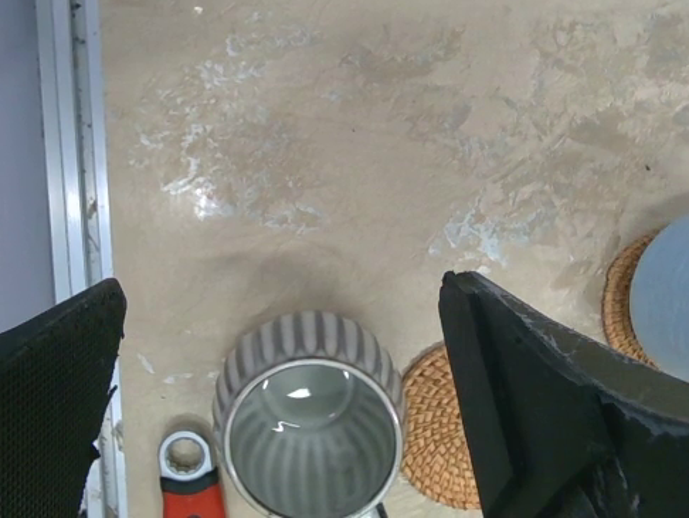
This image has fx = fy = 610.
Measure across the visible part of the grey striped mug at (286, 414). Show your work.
True size ≈ 9.0 cm
Endpoints: (214, 414), (403, 414)
Size in the image = 403 − 214 = 189 px
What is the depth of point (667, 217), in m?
0.373
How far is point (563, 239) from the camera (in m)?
0.369
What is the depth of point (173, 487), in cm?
34.7
